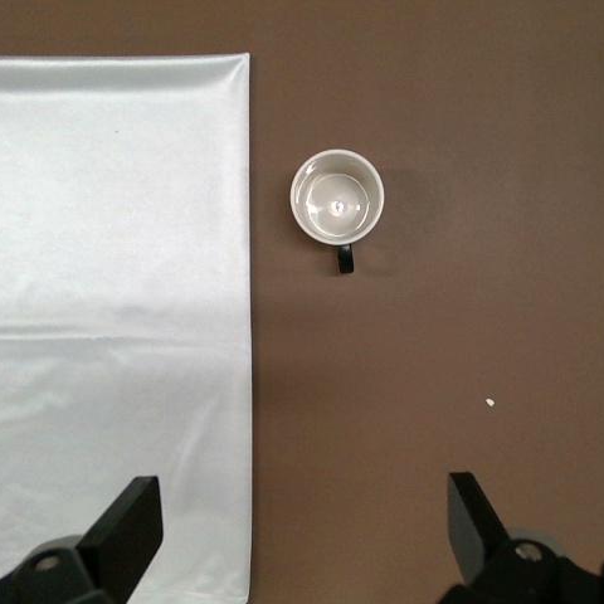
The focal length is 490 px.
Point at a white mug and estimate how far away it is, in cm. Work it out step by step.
Location: (336, 191)
Edge pixels: (292, 184), (374, 225)
Size in the image = √((374 - 292)² + (225 - 184)²) = 92 px
Physical size ≈ 9.9 cm
Depth = focal length × physical size / size in the image = 490 × 9.9 / 92 = 52.7 cm
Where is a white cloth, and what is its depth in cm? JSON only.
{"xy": [92, 296], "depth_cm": 59.1}
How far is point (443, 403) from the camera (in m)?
0.60
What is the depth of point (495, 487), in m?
0.61
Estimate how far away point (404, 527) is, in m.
0.62
